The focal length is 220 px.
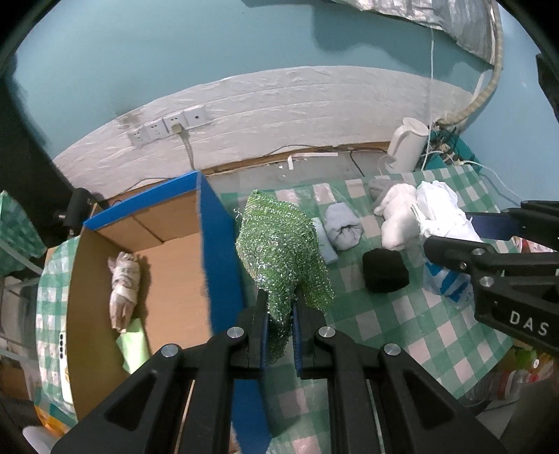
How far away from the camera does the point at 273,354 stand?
97 mm

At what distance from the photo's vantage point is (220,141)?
76.9 cm

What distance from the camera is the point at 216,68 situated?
0.51m

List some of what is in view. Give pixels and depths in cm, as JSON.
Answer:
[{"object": "cardboard box", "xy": [216, 244], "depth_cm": 20.1}, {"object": "black roll", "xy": [384, 271], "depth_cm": 24.4}, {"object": "pale blue rolled cloth", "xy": [344, 227], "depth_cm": 27.8}, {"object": "green checked tablecloth", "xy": [401, 314], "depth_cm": 24.7}, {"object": "glittery green cloth", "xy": [279, 244], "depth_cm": 10.6}, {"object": "grey cloth", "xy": [379, 187], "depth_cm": 27.7}]

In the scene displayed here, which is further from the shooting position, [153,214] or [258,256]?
[153,214]

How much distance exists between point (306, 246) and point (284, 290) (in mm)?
35

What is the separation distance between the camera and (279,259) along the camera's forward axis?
0.332ft

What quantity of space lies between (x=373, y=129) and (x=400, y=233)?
2.516 ft

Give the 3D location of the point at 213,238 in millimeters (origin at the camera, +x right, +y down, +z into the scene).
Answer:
(-60, 3, 196)

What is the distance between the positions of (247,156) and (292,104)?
29.4 centimetres

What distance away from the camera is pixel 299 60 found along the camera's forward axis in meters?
0.52

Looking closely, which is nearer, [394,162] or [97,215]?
[97,215]

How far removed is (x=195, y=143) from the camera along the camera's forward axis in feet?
2.46

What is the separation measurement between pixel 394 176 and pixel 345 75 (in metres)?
0.52

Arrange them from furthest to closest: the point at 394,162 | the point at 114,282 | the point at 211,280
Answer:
the point at 394,162 → the point at 114,282 → the point at 211,280

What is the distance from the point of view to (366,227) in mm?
310

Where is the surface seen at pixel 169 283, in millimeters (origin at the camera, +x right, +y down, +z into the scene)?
(-157, 71, 280)

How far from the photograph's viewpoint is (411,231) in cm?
24.8
